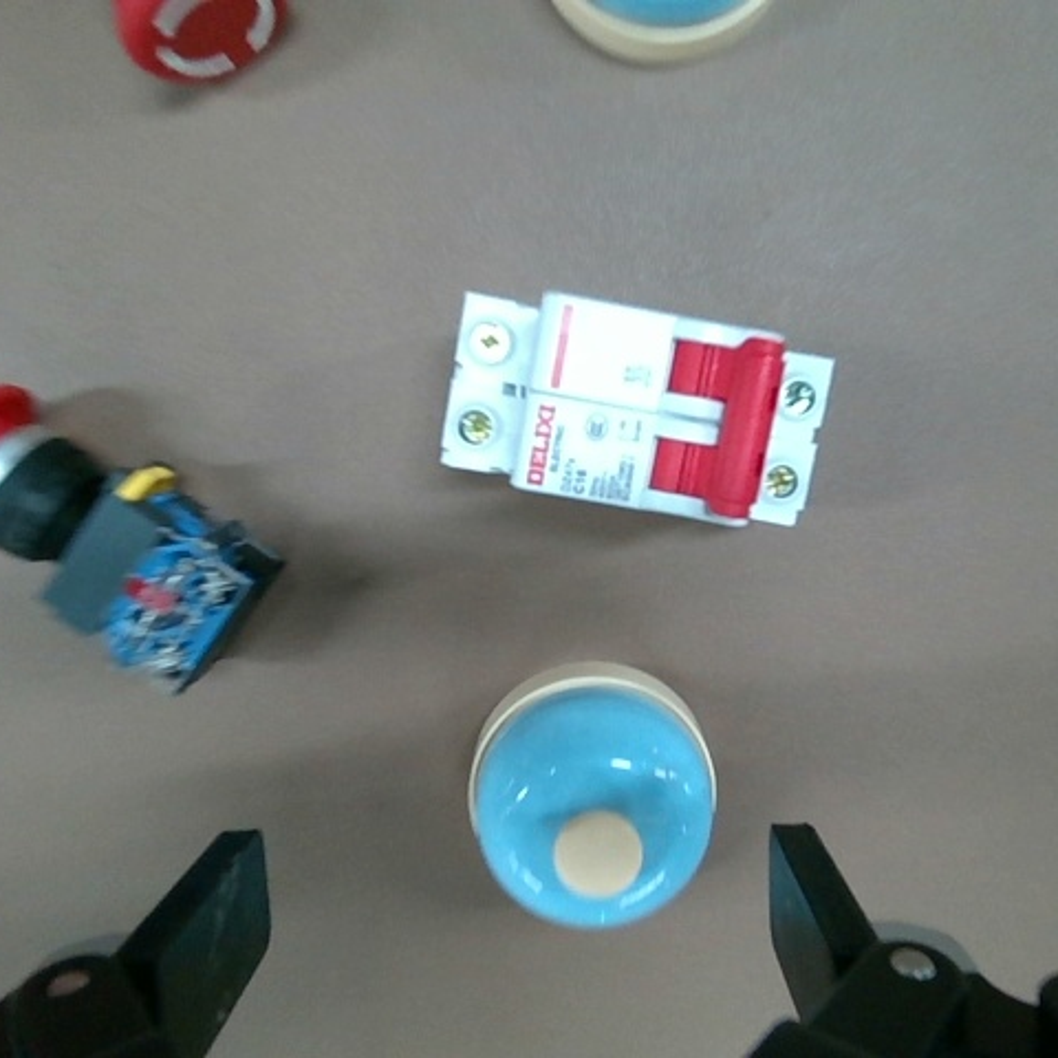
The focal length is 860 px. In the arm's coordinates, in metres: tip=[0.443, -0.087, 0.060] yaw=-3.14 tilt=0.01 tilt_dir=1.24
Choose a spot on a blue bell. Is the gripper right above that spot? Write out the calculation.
Blue bell: at (591, 827)
Where the gripper would land: (524, 782)
Offset right in the image ≈ 0.015 m
Offset up in the image ≈ -0.009 m
Image right, in the arm's axes = (cos(yaw), sin(yaw)) = (cos(-3.14), sin(-3.14)) = (-1.000, -0.002)
Image up, in the arm's axes = (-sin(yaw), cos(yaw)) = (0.002, -1.000)
Move = offset right · image right + offset up · image up = 0.015 · (-1.000, -0.002) + (-0.009) · (0.002, -1.000) = (-0.015, 0.009) m
New position = tip + move = (0.443, -0.087) + (-0.015, 0.009) = (0.428, -0.078) m
Distance to move = √((-0.015)² + 0.009²) = 0.017 m
Lined up (within 0.02 m)? 0.017 < 0.02, so yes
